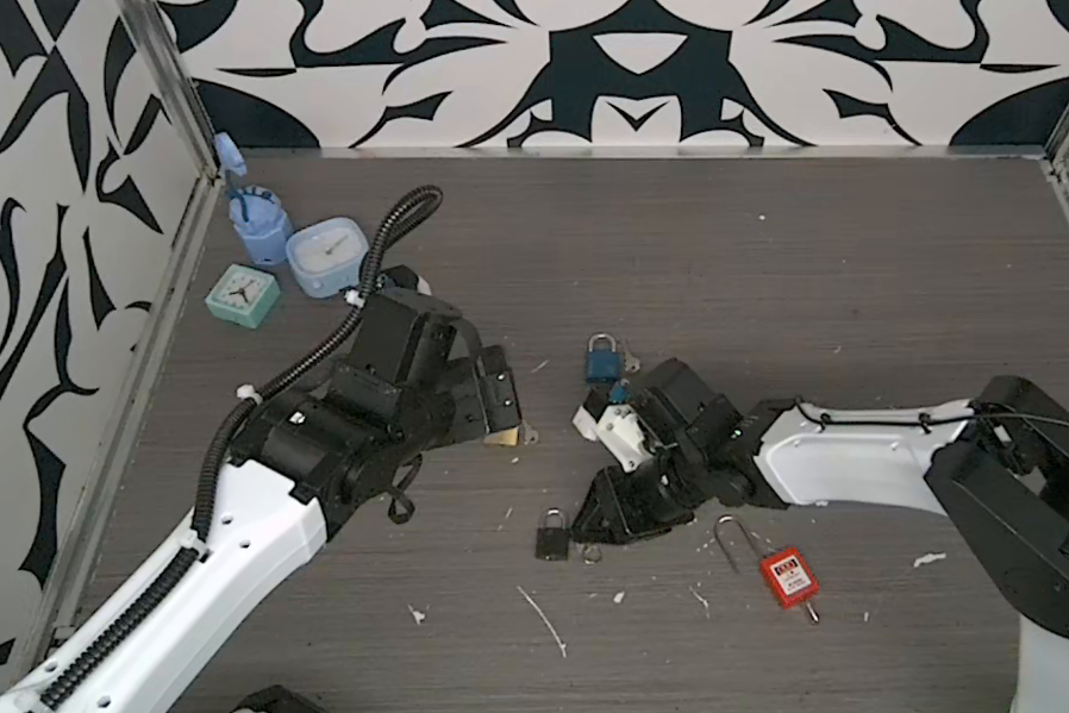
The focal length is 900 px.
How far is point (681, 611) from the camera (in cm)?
86.2
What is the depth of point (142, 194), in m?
1.125
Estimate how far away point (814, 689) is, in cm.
81.6
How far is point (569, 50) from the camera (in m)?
1.165
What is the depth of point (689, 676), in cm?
82.1
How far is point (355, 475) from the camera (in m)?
0.539
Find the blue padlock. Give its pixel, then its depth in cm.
(601, 367), 101.7 cm
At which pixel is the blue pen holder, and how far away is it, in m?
(262, 221), 1.061 m
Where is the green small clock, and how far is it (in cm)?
(242, 294), 105.7 cm
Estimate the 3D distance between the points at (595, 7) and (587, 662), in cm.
73.5
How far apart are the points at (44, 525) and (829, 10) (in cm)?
104.8
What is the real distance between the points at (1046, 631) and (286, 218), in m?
0.899
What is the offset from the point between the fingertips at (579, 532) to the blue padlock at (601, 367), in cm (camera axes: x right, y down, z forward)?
2.3, -14.7, 12.5
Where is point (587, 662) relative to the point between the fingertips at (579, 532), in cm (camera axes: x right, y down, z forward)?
0.9, 9.9, -6.3
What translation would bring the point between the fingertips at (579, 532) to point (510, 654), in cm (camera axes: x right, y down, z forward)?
-6.3, 9.6, -5.4
